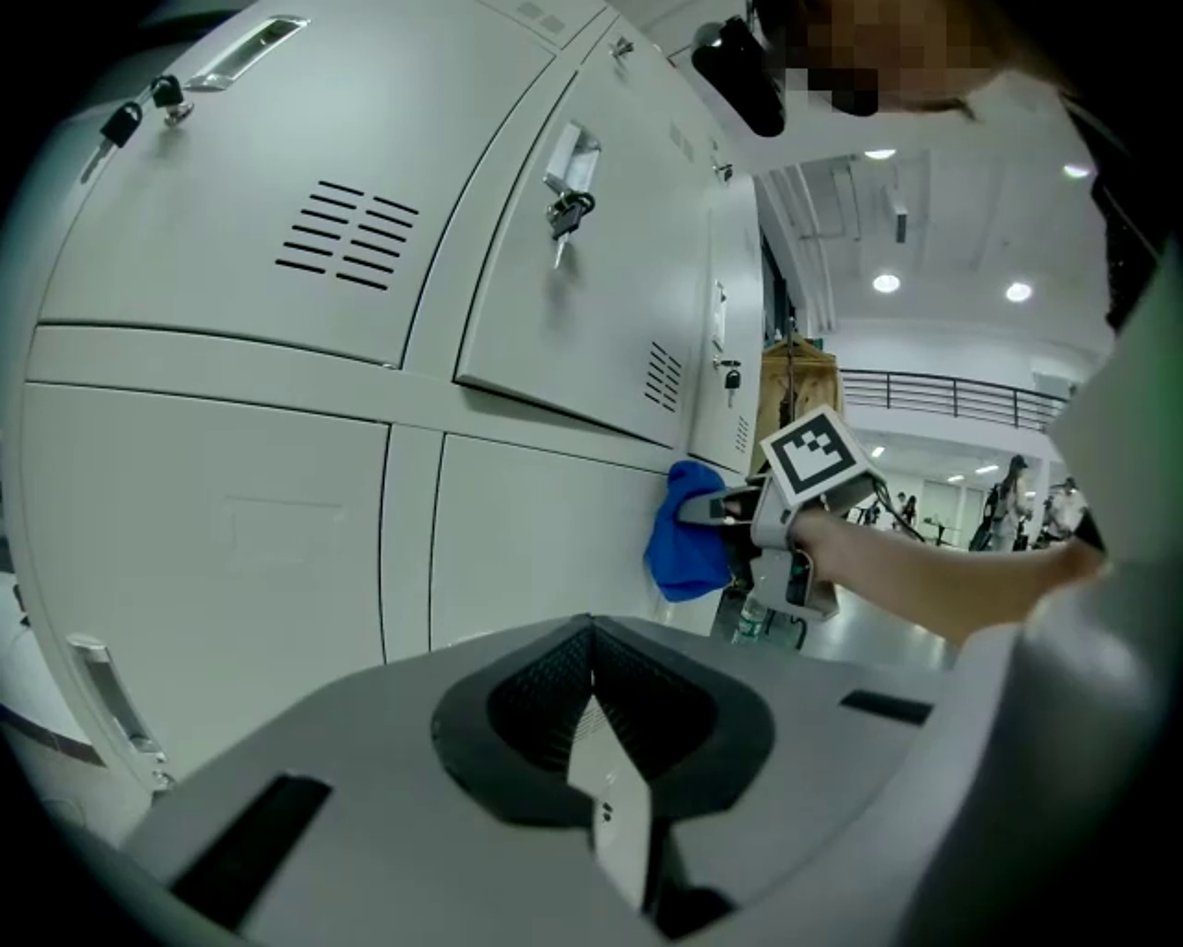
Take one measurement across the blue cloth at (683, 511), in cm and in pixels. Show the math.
Real size ≈ 15.3 cm
Edge pixels: (680, 461), (689, 598)
Size in pixels = √((689 - 680)² + (598 - 461)²) = 137 px
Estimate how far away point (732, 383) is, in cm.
34.1
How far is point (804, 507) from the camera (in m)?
0.19
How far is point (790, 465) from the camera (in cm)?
19.0
